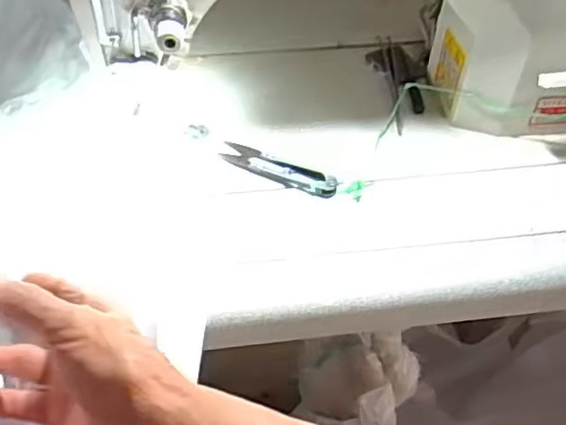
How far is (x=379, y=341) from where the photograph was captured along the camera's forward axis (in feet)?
1.918

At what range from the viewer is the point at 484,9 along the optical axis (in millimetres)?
444

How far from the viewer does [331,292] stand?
1.412ft

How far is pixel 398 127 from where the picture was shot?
1.717ft

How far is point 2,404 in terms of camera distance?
33.0cm

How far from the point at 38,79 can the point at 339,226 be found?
0.936ft

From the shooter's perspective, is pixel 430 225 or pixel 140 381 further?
pixel 430 225

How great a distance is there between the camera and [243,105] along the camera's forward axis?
21.62 inches

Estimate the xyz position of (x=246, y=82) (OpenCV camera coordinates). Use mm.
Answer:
(-31, -113, 572)

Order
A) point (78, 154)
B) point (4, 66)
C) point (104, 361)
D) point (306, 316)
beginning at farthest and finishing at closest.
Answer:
point (4, 66) > point (78, 154) > point (306, 316) > point (104, 361)

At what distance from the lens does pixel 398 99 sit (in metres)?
0.532

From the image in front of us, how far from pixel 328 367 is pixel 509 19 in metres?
0.338

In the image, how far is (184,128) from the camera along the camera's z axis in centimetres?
52.0

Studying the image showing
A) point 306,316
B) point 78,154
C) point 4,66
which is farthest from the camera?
point 4,66

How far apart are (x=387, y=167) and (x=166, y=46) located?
0.621ft

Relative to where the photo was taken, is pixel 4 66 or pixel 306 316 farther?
pixel 4 66

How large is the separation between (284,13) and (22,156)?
303mm

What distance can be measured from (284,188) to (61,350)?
226 mm

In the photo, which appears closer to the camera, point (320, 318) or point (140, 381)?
point (140, 381)

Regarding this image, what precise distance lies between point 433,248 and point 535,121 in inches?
5.71

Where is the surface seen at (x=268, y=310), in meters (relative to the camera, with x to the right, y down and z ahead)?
(-0.010, 0.064, 0.423)

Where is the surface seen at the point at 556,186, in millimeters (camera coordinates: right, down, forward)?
(201, -19, 490)

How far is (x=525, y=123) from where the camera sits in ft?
1.679
